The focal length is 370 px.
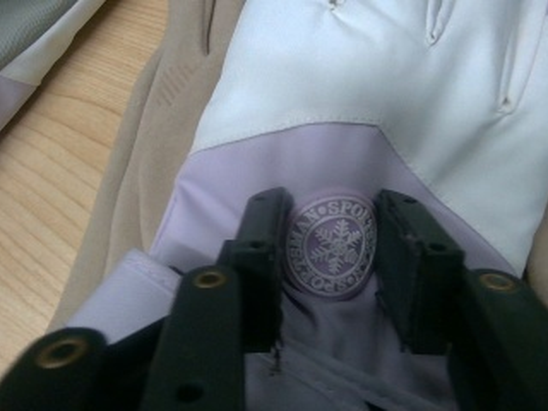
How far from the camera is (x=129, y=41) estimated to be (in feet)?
0.609

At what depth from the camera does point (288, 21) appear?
0.108 meters

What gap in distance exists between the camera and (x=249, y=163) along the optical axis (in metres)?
0.099

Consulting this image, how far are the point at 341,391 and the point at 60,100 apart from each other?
17.8 centimetres

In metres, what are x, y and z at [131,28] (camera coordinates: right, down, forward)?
(-0.071, -0.089, 0.189)

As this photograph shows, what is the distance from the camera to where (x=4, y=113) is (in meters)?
0.171

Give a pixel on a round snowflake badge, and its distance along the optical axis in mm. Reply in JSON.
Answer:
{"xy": [331, 245], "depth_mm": 93}

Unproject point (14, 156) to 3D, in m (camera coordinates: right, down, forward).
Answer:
(-0.117, -0.022, 0.174)

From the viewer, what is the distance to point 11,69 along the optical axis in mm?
169

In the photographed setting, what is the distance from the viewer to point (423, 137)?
9.5 centimetres

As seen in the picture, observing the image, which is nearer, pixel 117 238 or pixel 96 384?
pixel 96 384

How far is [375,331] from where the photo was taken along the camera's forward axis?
0.293ft

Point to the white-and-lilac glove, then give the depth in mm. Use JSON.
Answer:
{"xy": [375, 110], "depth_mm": 95}

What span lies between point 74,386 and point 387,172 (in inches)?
3.13

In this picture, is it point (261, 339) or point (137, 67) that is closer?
point (261, 339)

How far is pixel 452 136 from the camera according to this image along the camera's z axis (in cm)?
9.4

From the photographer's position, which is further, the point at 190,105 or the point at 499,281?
the point at 190,105

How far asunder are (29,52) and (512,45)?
191 millimetres

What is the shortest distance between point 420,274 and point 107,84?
16.6 centimetres
